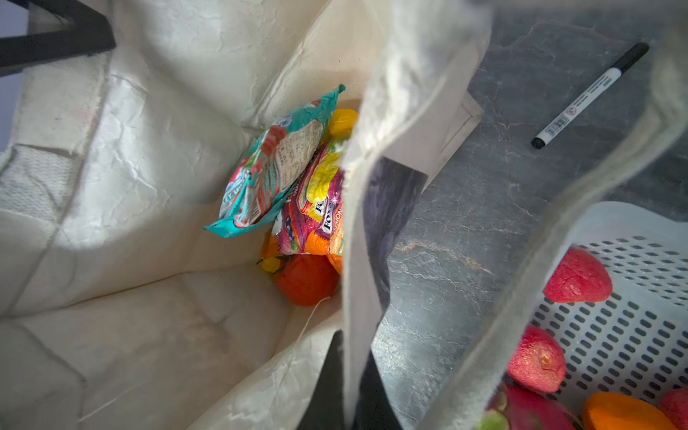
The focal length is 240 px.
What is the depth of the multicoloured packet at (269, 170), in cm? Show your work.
Actual size ~ 14.1 cm
Edges: (230, 237), (309, 103)
Size in pixels = sqrt((309 - 230)**2 + (237 - 103)**2) = 156 px
Distance from the camera = focal length * actual size / size in pixels = 240 * 14.1 / 156 = 21.7 cm
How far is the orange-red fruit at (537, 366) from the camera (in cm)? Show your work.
Actual size ~ 5.1 cm
Edges: (527, 388), (552, 338)
Size in pixels = sqrt((552 - 527)**2 + (388 - 338)**2) = 56 px
Distance from the camera = focal length * actual size / size in pixels = 240 * 5.1 / 56 = 21.9 cm
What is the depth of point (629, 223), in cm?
17.9
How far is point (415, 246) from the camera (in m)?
0.317
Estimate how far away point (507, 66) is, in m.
0.299
